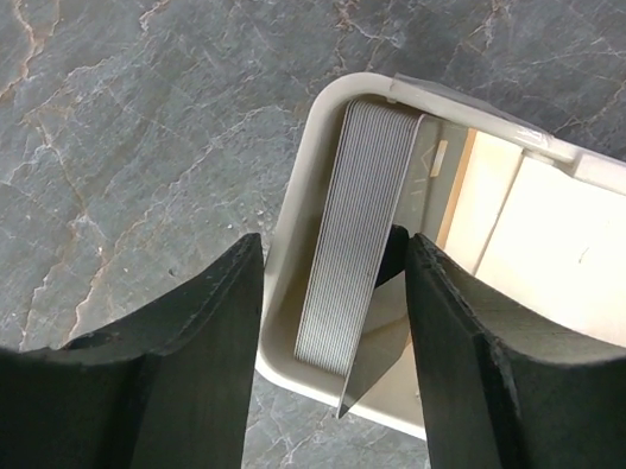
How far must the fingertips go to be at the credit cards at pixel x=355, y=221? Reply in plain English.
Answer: The credit cards at pixel x=355, y=221 lies roughly 0.5 inches from the fingertips.
